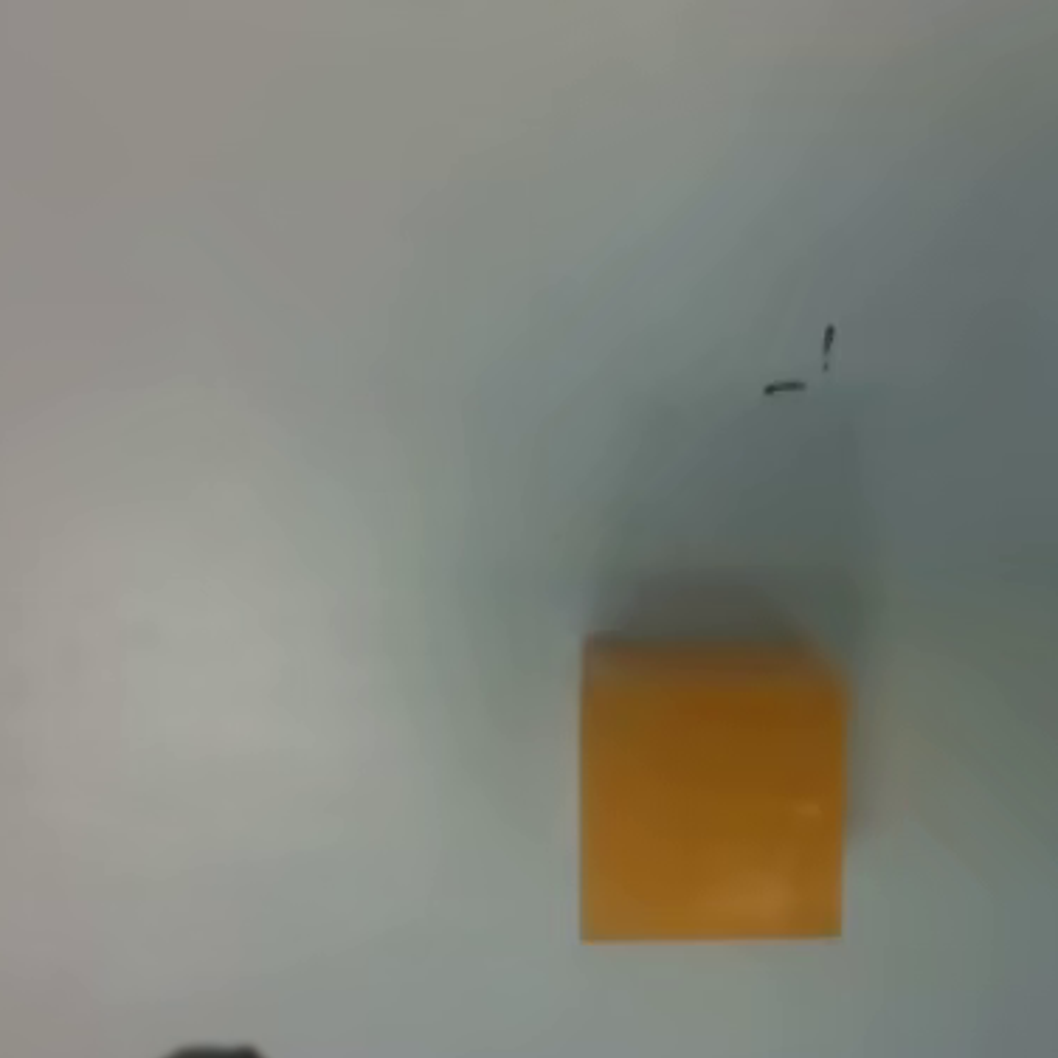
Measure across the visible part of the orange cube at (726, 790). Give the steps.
Real span ≈ 3.9 cm
Edges: (581, 790), (848, 790)
Span in the image = 848 − 581 = 267 px
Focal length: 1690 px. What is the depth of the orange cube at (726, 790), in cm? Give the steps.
Distance = focal length × real span ÷ span in the image = 1690 × 3.9 ÷ 267 = 24.7 cm
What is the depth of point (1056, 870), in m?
0.297
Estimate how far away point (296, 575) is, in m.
0.282
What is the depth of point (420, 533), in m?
0.282
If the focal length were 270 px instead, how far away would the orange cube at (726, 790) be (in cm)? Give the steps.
Distance = focal length × real span ÷ span in the image = 270 × 3.9 ÷ 267 = 3.9 cm
